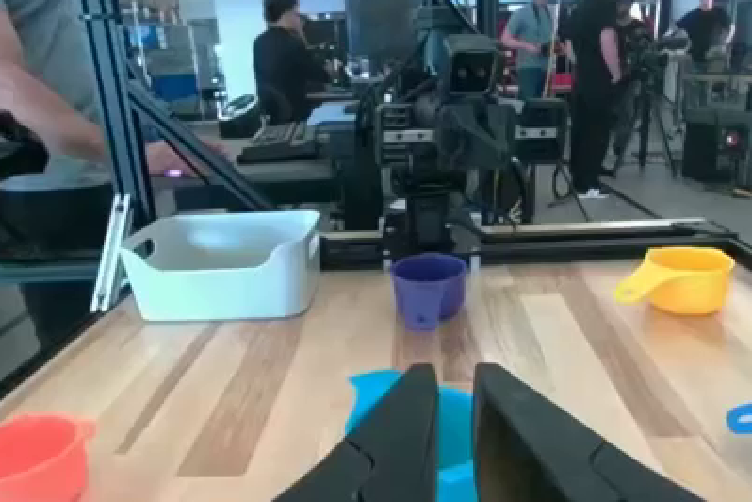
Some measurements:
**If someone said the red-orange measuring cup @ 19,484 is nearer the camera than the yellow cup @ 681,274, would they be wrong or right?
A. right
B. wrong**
A

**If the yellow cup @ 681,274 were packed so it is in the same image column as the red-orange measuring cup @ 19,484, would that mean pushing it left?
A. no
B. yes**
B

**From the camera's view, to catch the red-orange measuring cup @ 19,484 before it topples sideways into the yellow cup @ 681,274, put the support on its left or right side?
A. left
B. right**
B

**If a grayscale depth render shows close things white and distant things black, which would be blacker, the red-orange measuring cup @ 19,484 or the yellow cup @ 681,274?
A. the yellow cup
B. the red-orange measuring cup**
A

